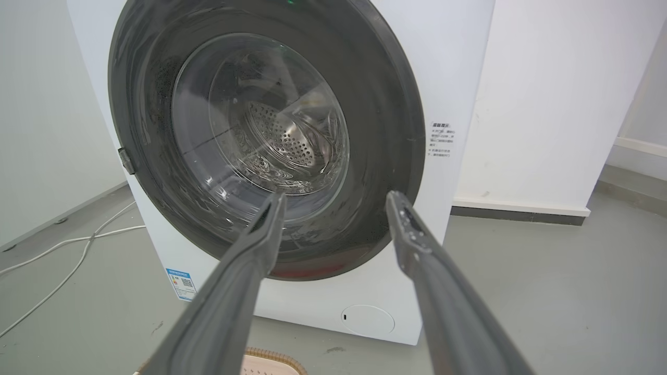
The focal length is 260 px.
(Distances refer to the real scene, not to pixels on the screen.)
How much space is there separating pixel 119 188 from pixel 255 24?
1.304m

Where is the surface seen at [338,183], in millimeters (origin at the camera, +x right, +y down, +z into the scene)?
(12, -3, 400)

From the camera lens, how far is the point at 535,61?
0.726 metres

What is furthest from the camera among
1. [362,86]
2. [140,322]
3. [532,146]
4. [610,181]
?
[610,181]

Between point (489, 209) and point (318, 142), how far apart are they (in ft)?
2.795

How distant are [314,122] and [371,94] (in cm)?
14.4

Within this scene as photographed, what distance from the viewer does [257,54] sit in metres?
0.368

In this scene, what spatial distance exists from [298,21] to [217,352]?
1.063 ft

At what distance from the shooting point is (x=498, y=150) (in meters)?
0.872

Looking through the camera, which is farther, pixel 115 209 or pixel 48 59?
pixel 115 209

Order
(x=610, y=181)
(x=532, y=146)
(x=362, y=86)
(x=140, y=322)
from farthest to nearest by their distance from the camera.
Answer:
(x=610, y=181) > (x=532, y=146) > (x=140, y=322) > (x=362, y=86)

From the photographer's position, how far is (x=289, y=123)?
0.446 metres

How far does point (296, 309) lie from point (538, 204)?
3.072ft

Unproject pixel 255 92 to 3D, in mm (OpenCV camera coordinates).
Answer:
(-125, -154, 427)

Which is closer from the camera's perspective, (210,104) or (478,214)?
(210,104)

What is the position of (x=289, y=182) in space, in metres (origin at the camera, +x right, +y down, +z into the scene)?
(-0.078, -0.005, 0.487)

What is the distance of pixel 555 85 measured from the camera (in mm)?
742

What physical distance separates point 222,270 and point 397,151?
0.889 ft

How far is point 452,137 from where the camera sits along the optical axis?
33.9 cm

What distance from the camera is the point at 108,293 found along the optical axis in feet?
2.443

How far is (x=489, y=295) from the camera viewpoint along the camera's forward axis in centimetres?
68.5

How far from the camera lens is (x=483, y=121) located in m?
0.838

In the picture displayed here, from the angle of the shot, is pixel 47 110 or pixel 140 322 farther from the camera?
pixel 47 110
